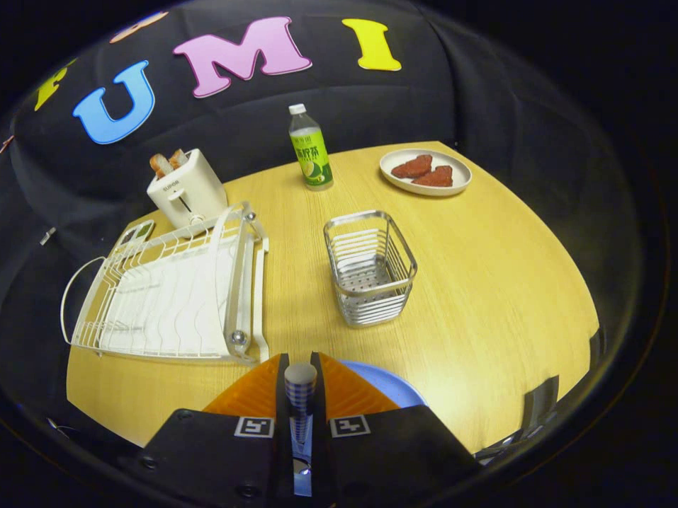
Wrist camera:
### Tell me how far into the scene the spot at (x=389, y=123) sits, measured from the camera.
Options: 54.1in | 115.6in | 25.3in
25.3in

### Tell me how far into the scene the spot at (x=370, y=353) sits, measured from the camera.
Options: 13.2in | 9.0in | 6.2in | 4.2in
9.0in

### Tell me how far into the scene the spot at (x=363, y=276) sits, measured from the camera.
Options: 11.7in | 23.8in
11.7in

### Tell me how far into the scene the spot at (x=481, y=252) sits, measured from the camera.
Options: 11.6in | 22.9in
11.6in

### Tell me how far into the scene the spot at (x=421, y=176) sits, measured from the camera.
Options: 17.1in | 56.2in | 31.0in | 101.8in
17.1in

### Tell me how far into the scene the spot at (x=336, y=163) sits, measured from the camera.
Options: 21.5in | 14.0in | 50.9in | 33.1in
21.5in

